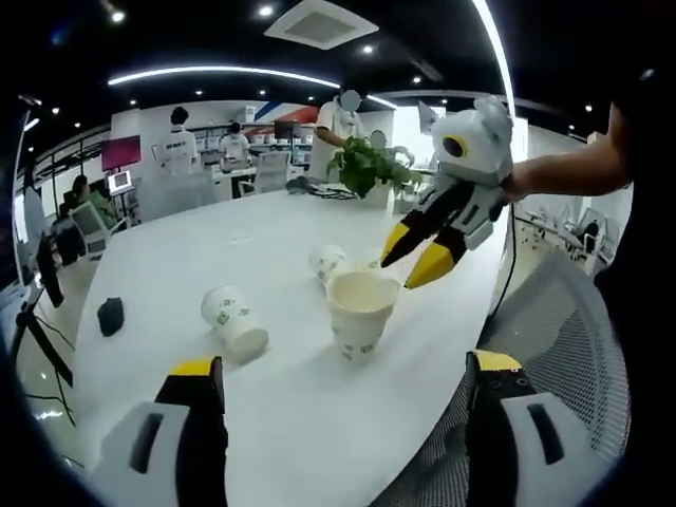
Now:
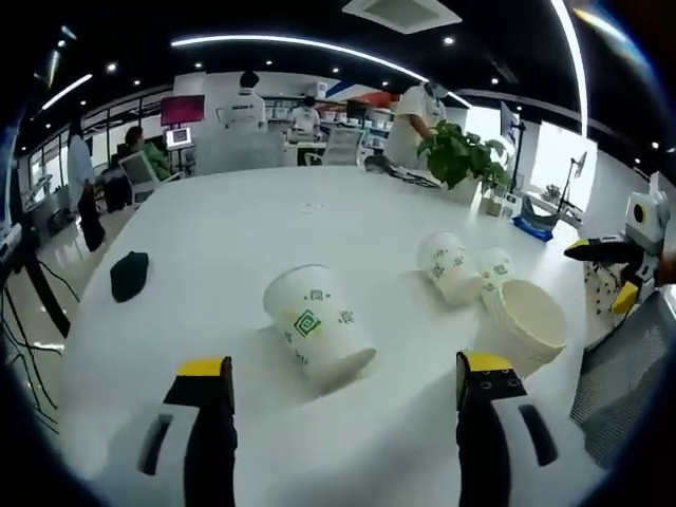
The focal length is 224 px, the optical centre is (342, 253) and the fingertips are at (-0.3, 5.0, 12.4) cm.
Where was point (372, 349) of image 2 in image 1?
[260, 328]
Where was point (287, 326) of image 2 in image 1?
[214, 323]
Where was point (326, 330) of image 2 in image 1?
[232, 321]
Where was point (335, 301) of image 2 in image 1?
[237, 303]
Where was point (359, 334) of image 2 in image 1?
[254, 321]
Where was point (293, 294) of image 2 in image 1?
[214, 304]
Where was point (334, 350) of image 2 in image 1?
[237, 330]
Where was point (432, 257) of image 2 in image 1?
[317, 265]
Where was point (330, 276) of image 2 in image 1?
[234, 289]
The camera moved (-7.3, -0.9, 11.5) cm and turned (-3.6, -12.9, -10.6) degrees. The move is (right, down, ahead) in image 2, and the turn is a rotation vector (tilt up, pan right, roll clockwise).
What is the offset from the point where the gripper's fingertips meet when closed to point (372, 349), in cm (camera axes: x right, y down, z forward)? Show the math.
In image 1: (260, 328)
Lens distortion: too large to triangulate
Estimated depth: about 14.6 cm
Right of the camera: about 2.1 cm
Down from the camera: about 6.7 cm
Offset = (right, down, depth) - fingertips = (2.1, 6.7, 14.6) - (-0.3, 5.0, 12.4) = (2.4, 1.7, 2.2) cm
Between the fingers? no
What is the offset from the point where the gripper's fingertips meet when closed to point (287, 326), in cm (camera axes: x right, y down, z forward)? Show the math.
In image 1: (214, 323)
Lens distortion: too large to triangulate
Estimated depth: about 15.7 cm
Right of the camera: about -4.1 cm
Down from the camera: about 5.5 cm
Offset = (right, down, depth) - fingertips = (-4.1, 5.5, 15.7) - (-0.3, 5.0, 12.4) = (-3.8, 0.5, 3.3) cm
Between the fingers? no
